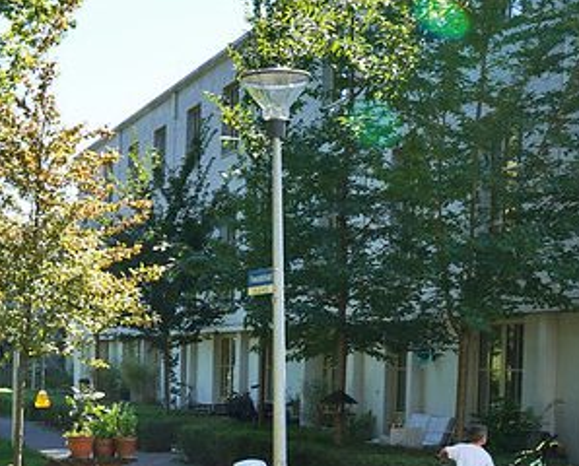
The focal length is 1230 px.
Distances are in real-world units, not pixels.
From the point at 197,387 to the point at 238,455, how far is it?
23.1 metres

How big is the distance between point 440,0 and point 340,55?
7.00 ft

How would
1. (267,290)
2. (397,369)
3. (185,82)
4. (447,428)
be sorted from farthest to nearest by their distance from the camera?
(185,82) > (397,369) > (447,428) > (267,290)

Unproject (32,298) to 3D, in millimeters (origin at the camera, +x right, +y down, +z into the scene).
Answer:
(-2431, 614, 11604)

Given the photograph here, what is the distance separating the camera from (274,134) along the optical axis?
36.2ft

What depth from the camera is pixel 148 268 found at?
1277 cm

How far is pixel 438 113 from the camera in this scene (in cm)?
1612

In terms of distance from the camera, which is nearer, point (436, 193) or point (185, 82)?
point (436, 193)

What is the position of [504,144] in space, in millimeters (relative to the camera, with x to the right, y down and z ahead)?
(2890, -1188, 16731)

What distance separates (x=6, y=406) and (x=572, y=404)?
2320 centimetres

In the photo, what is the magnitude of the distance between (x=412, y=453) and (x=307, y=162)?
14.9 ft

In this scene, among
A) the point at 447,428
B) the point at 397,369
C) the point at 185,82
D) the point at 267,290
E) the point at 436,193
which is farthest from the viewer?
the point at 185,82

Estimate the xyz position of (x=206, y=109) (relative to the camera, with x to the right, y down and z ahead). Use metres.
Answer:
(-2.86, -4.27, 42.94)

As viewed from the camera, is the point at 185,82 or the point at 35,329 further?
the point at 185,82

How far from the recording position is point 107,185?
1221 centimetres

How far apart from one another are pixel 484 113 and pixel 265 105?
691 cm

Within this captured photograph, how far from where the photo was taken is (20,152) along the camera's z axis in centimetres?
1169

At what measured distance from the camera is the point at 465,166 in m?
15.9

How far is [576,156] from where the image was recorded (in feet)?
58.0

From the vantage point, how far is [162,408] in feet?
110

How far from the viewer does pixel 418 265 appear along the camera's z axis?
1626 centimetres

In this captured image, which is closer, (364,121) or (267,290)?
(267,290)

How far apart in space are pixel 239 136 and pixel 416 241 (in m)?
4.05
